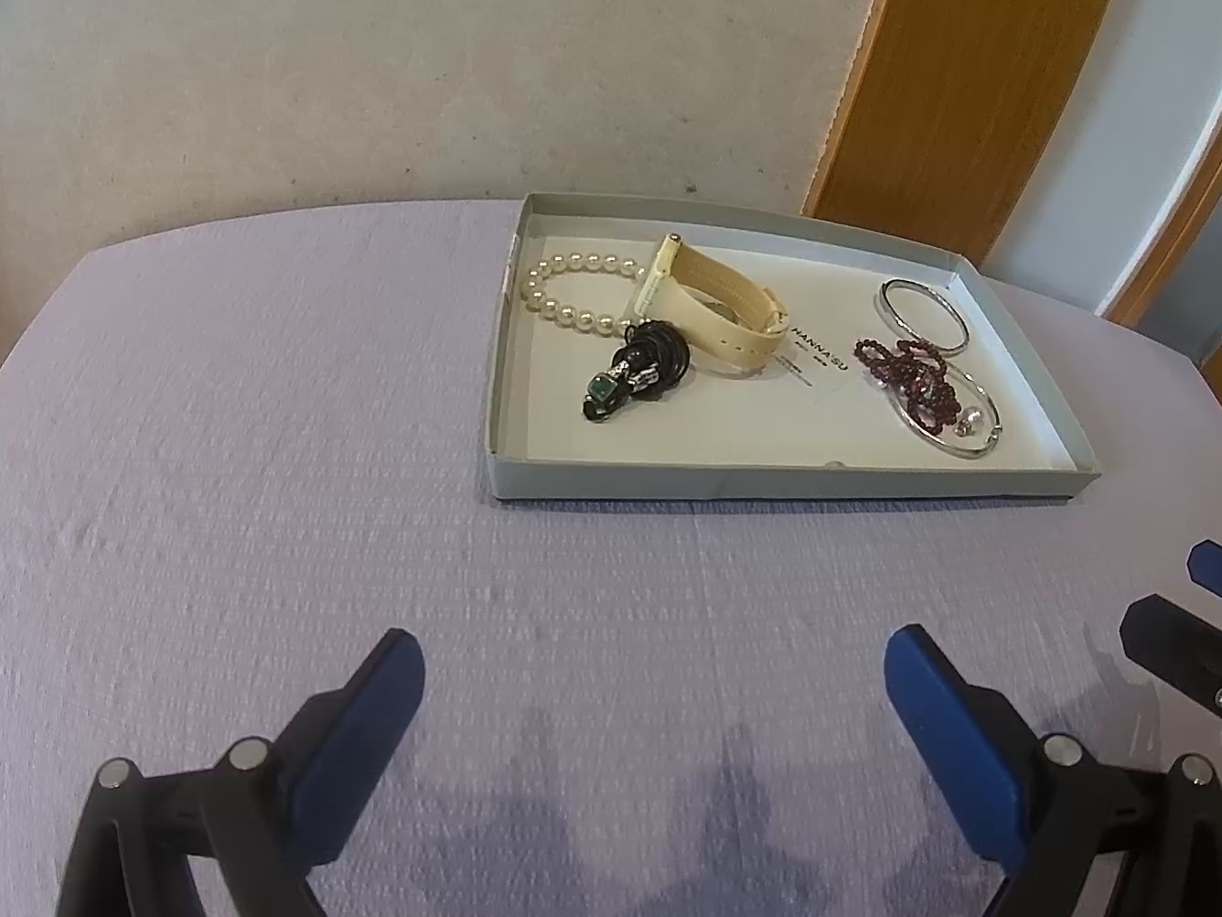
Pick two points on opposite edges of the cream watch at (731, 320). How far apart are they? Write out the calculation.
True size ≈ 6.5 cm
Opposite edges: (647, 273), (778, 347)
Size in the image = √((778 - 647)² + (347 - 273)²) = 150 px
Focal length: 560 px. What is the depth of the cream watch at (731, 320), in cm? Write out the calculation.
Depth = focal length × true size / size in the image = 560 × 6.5 / 150 = 24.3 cm
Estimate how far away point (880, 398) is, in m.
0.263
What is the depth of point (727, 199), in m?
0.355
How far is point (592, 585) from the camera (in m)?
0.187
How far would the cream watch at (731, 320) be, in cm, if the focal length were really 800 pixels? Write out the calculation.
Depth = focal length × true size / size in the image = 800 × 6.5 / 150 = 34.7 cm
